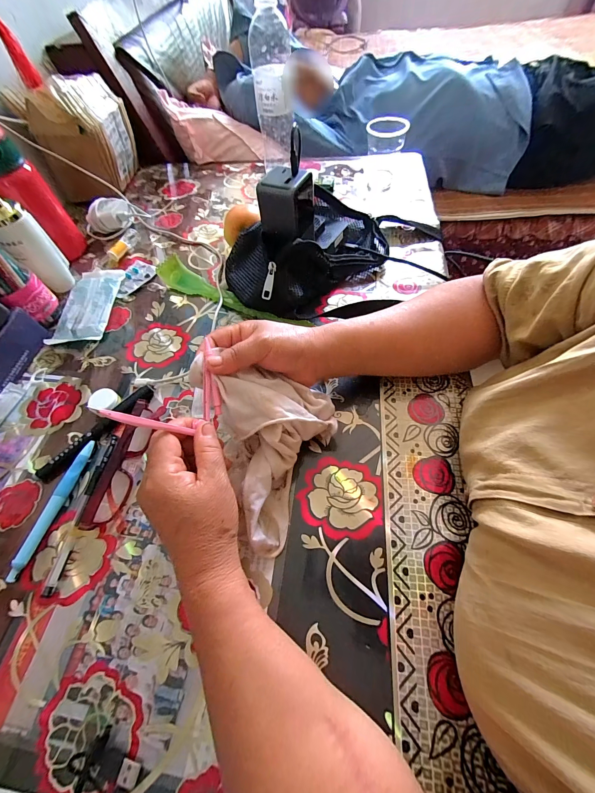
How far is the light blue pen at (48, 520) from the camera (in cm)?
29.6
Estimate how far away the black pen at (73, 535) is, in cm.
29.4
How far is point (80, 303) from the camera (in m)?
0.43
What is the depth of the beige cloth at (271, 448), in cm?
27.6
